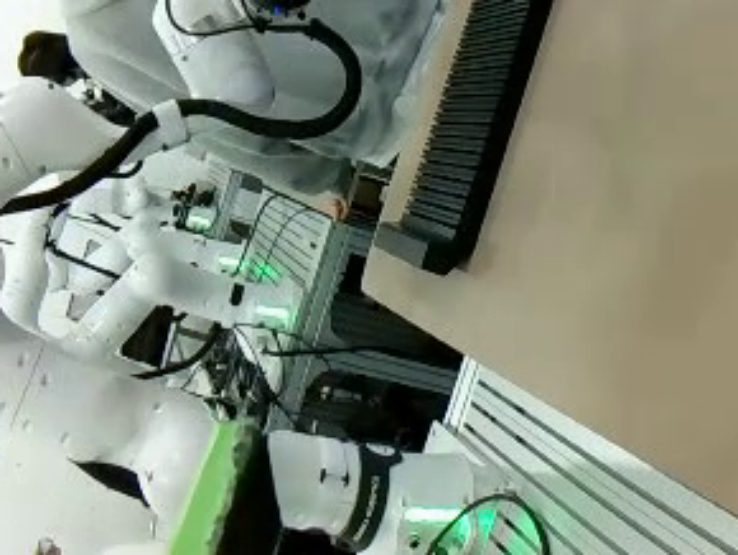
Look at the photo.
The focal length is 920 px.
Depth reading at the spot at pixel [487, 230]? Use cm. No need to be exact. ~90 cm
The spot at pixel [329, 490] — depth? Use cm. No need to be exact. ~103 cm
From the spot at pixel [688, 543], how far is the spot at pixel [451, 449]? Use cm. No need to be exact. ~46 cm
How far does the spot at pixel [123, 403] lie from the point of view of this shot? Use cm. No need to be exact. ~95 cm
